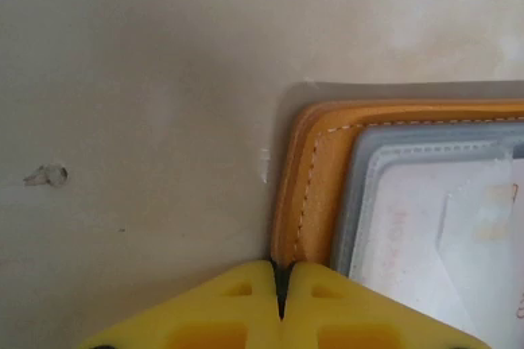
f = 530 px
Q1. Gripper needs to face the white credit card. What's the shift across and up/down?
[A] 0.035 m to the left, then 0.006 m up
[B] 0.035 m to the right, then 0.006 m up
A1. [B] 0.035 m to the right, then 0.006 m up

